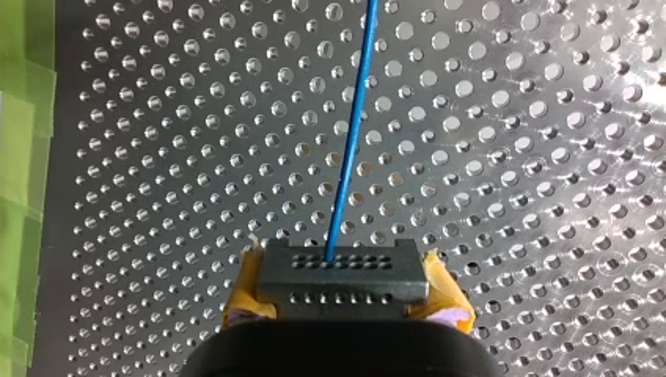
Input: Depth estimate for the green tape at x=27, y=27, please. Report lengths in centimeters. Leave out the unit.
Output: 30.4
